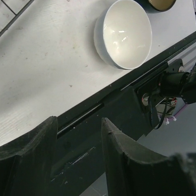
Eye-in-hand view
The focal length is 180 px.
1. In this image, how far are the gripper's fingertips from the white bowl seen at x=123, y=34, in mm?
272 mm
